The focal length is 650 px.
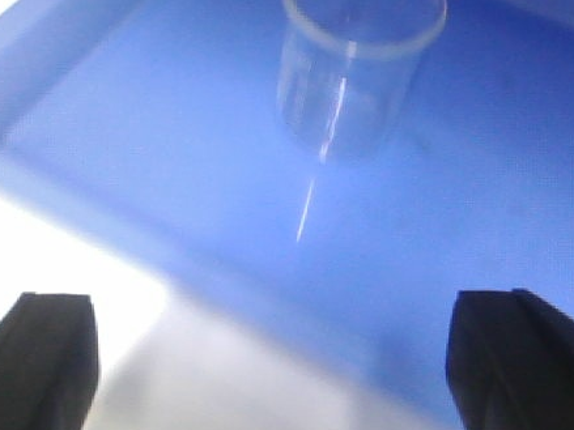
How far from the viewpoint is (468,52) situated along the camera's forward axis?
32.8cm

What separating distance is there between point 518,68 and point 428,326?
0.502 ft

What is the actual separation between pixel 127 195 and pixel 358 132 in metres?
0.10

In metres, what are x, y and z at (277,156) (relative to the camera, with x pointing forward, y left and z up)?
(0.284, 0.004, 0.026)

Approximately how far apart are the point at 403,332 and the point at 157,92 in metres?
0.15

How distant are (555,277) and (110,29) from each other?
229mm

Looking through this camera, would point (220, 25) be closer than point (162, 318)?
No

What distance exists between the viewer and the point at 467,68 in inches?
12.72

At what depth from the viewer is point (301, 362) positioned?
24.0 cm

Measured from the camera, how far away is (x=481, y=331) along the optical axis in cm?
10.0

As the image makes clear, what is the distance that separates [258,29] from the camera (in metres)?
0.32

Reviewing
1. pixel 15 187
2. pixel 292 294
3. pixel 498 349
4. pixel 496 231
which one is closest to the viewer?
pixel 498 349

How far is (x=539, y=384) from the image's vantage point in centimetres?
8.9

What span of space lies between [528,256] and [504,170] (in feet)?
0.14

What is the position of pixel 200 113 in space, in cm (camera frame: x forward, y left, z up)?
(28.8, 3.9, 4.6)

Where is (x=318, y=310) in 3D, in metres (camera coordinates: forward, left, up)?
(0.250, -0.012, -0.036)

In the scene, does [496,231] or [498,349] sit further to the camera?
[496,231]

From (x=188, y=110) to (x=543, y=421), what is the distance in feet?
0.76

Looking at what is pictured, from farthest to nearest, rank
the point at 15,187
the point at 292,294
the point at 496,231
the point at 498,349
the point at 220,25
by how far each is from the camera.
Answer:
the point at 220,25 > the point at 496,231 > the point at 292,294 > the point at 15,187 > the point at 498,349

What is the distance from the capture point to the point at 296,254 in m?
0.26

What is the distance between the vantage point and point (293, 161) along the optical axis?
283 mm

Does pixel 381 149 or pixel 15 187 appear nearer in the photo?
pixel 15 187

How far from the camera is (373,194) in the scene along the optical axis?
0.28 metres
